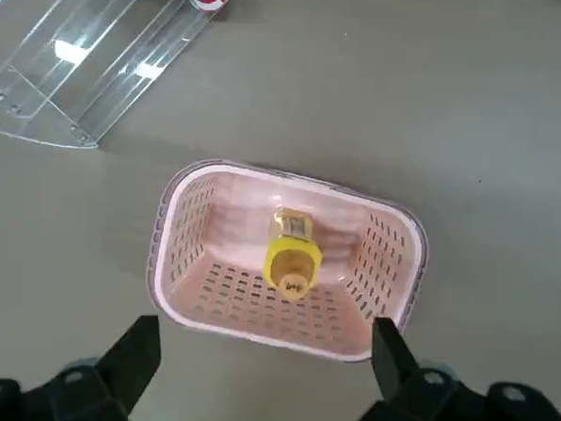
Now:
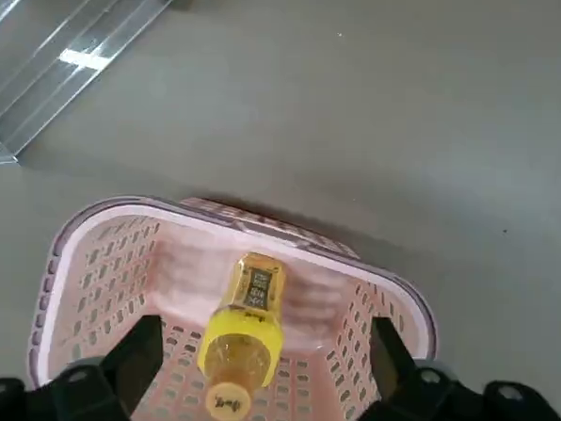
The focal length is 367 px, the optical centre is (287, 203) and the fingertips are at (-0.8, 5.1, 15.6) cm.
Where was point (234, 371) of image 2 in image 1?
[295, 267]
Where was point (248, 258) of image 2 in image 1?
[283, 211]
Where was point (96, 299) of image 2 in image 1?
[181, 239]
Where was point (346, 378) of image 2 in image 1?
[364, 294]
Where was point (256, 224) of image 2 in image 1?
[297, 176]
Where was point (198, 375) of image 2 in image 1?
[253, 297]
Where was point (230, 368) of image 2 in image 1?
[292, 266]
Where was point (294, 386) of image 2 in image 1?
[324, 306]
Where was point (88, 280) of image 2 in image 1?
[178, 224]
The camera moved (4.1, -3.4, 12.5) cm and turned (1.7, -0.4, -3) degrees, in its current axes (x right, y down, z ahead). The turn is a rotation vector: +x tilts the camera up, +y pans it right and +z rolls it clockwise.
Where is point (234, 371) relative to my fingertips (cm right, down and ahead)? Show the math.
Same point in image 1: (295, 267)
Lens distortion: small
With the camera's turn undone = (295, 267) rotated by (-1.7, 0.4, 3) degrees = (294, 279)
Parallax in y = 279 − 371 = -92 px
Pixels from centre = 279 − 203 = 76 px
Depth = (focal length × move down − pixels from centre × move ahead) / parallax = (367 × (-3.4) − 76 × 12.5) / (-92) = (-1247.8 − 950) / (-92) = -2197.8 / (-92) = 23.9 cm
Right of the camera = (x − centre x) × depth / focal length = (234 − 287) × 23.9 / 367 = -3.5 cm
Down from the camera = (y − centre y) × depth / focal length = (371 − 203) × 23.9 / 367 = 10.9 cm
From the fingertips = (right, down, depth) − fingertips = (-3.5, 10.9, 23.9) − (-0.8, 5.1, 15.6) = (-2.7, 5.8, 8.3) cm
Would the fingertips close on that exact spot? no
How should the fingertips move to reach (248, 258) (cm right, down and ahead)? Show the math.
Same point in image 1: (283, 211)
Lens distortion: small
With the camera's turn undone = (283, 211) rotated by (-1.7, 0.4, 3) degrees = (285, 222)
Parallax in x = 285 − 248 = 37 px
Pixels from centre = 285 − 287 = -2 px
Depth = (focal length × move right − pixels from centre × move ahead) / parallax = (367 × 4.1 − (-2) × 12.5) / 37 = (1504.7 − (-25)) / 37 = 1529.7 / 37 = 41.3 cm
Right of the camera = (x − centre x) × depth / focal length = (248 − 287) × 41.3 / 367 = -4.4 cm
Down from the camera = (y − centre y) × depth / focal length = (258 − 203) × 41.3 / 367 = 6.2 cm
From the fingertips = (right, down, depth) − fingertips = (-4.4, 6.2, 41.3) − (-0.8, 5.1, 15.6) = (-3.6, 1.1, 25.7) cm
Would the fingertips close on that exact spot? no
